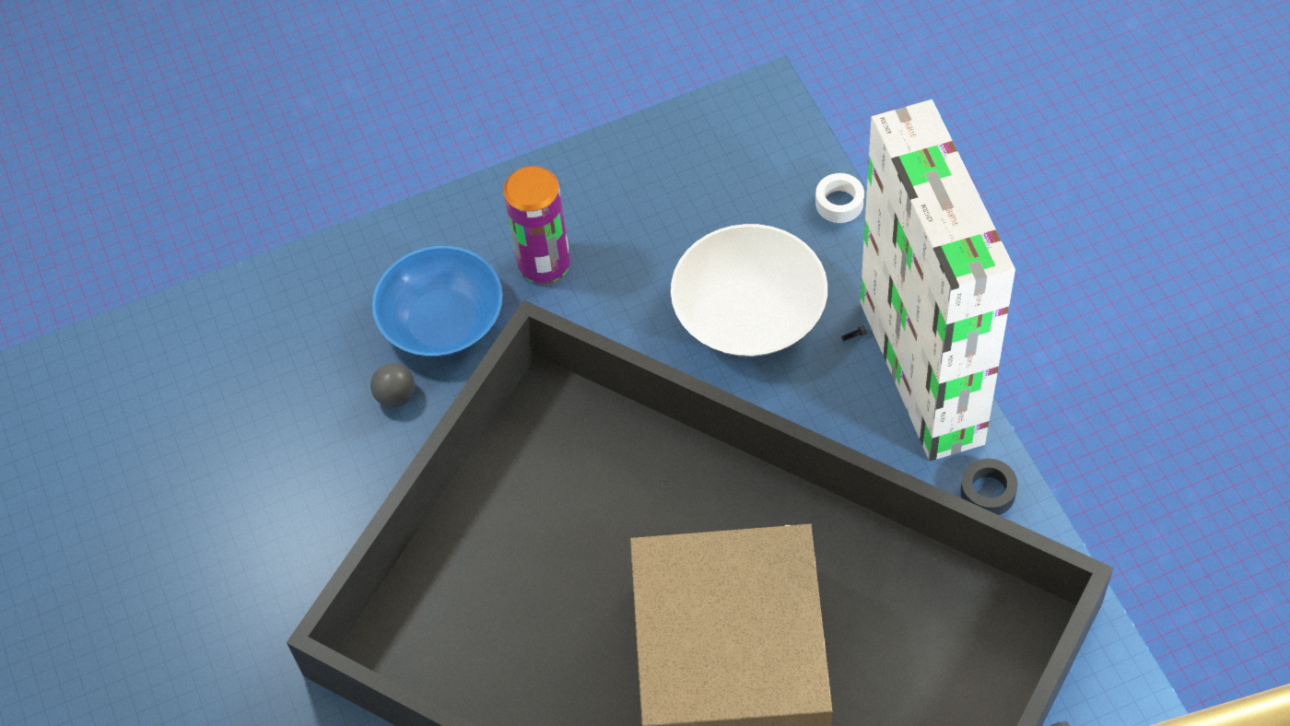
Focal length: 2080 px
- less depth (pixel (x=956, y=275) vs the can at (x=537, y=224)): pixel (x=956, y=275)
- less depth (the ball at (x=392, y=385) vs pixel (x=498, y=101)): the ball at (x=392, y=385)
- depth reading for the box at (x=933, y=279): 174 centimeters
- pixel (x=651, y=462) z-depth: 196 centimeters
